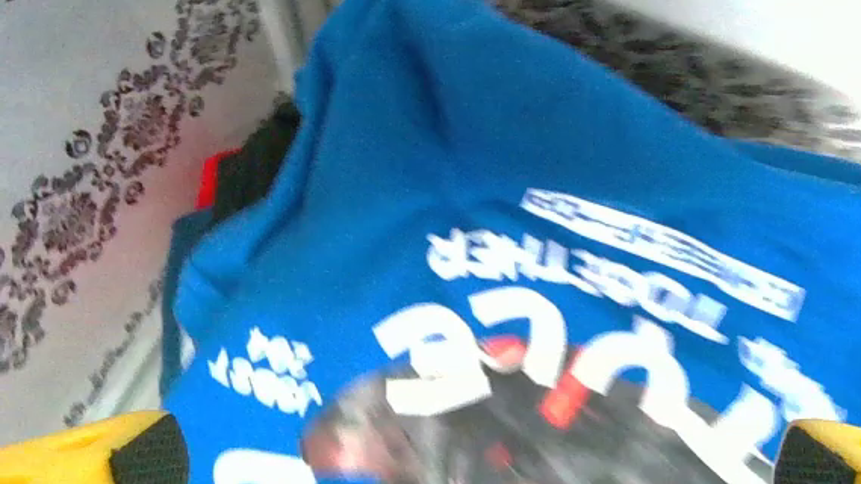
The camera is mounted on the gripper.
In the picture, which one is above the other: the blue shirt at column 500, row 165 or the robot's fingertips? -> the blue shirt at column 500, row 165
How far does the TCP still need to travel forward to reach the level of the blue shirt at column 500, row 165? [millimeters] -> 106
